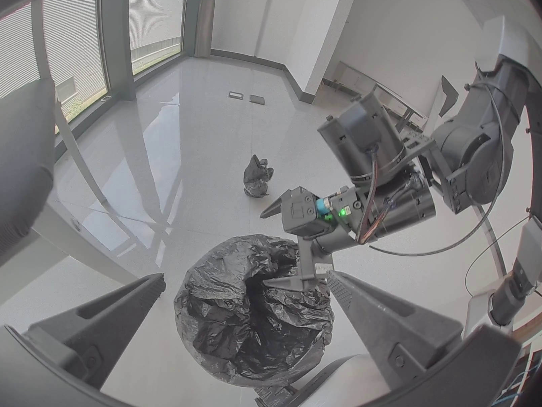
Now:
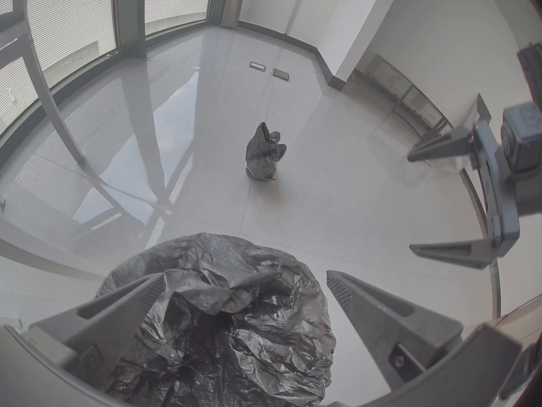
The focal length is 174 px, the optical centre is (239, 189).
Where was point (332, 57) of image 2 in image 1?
[300, 73]
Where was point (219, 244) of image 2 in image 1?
[250, 239]
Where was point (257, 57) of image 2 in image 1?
[233, 84]
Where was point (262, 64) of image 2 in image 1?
[239, 92]
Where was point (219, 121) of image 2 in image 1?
[214, 153]
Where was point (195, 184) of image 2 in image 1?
[207, 207]
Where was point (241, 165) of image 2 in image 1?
[239, 187]
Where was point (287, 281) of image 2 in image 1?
[291, 254]
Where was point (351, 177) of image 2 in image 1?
[329, 180]
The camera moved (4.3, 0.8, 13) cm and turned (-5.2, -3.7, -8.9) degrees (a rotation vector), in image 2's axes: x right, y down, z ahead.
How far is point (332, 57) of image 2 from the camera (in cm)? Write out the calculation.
In image 1: (300, 73)
Lens distortion: too large to triangulate
Depth by eye ≈ 122.0 cm
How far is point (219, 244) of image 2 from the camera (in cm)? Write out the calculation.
In image 1: (250, 239)
Lens distortion: small
With the camera's turn undone = (250, 239) rotated by (5.2, 3.7, 8.9) degrees = (254, 224)
Disparity in x = 254 − 219 = 35 px
Pixels from centre = 254 − 239 = 15 px
Depth = (focal length × move right − pixels from centre × move ahead) / disparity = (174 × 4.3 − 15 × 13) / 35 = (748.2 − 195) / 35 = 553.2 / 35 = 15.8 cm
